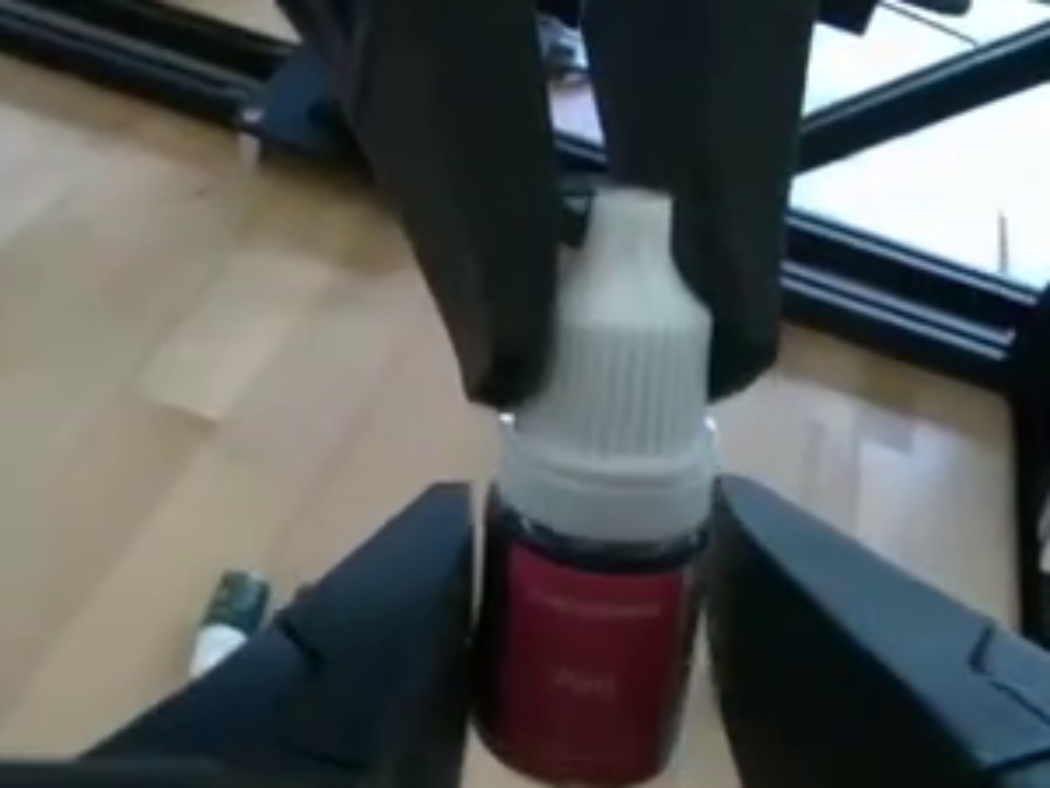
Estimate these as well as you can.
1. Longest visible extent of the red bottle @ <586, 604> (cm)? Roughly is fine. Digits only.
5
